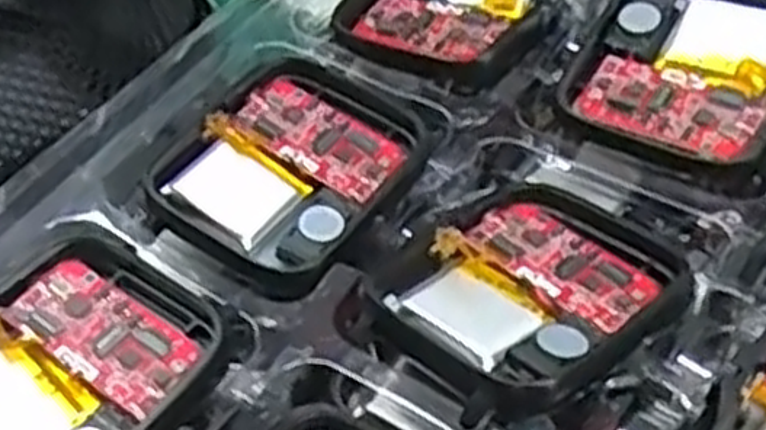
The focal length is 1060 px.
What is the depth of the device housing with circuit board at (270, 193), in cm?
18.3
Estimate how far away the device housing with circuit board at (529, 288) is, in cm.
16.1
